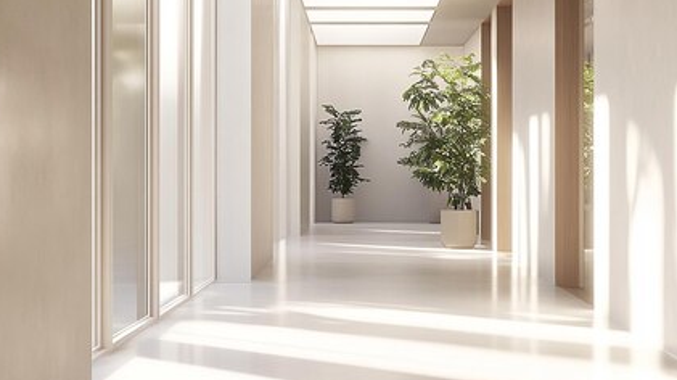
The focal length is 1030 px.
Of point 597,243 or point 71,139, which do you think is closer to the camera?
point 71,139

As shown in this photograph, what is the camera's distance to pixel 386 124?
22.8m

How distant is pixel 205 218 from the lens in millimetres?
9434

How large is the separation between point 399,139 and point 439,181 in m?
7.29

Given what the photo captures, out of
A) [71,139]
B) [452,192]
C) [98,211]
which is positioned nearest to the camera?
[71,139]

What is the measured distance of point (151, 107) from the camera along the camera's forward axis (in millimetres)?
7044

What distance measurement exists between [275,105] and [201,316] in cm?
654

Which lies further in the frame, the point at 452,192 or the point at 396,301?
the point at 452,192

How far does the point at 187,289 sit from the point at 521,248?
5371 millimetres

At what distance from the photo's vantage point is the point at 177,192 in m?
8.26

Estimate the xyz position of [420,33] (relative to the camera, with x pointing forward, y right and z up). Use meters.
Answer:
(19.85, 1.58, 3.03)

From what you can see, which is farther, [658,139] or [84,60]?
[658,139]

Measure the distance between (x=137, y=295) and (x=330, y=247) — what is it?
7993mm

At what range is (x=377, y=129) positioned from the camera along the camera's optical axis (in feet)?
74.7

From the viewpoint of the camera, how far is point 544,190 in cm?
1107

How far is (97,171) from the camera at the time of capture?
19.2ft

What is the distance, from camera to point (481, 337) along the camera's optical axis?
22.2 ft

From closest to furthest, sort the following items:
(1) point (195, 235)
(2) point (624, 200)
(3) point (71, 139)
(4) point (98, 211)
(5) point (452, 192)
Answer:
1. (3) point (71, 139)
2. (4) point (98, 211)
3. (2) point (624, 200)
4. (1) point (195, 235)
5. (5) point (452, 192)

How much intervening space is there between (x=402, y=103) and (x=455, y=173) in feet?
23.6

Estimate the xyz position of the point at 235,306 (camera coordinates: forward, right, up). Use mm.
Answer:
(8122, -802, -910)

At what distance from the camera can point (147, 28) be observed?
6985 mm

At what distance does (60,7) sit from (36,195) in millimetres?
614

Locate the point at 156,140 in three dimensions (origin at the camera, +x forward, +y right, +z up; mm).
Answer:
(7090, -1237, 335)
